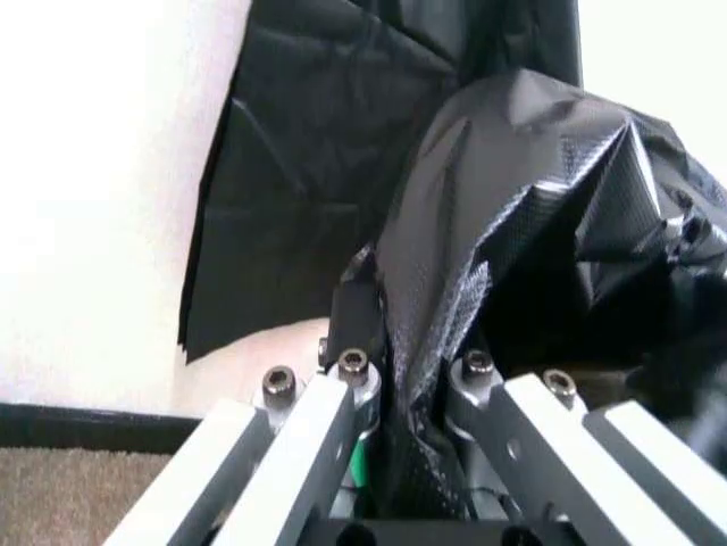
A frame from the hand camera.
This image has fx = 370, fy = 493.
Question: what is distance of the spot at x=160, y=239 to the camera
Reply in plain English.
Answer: The spot at x=160, y=239 has a depth from the camera of 32.2 cm.

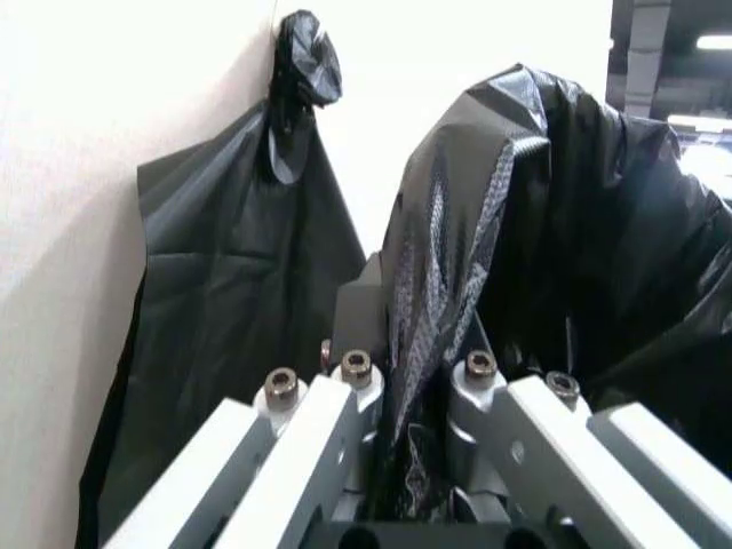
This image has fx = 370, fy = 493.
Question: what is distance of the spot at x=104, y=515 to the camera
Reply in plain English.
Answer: The spot at x=104, y=515 has a depth from the camera of 24.0 cm.

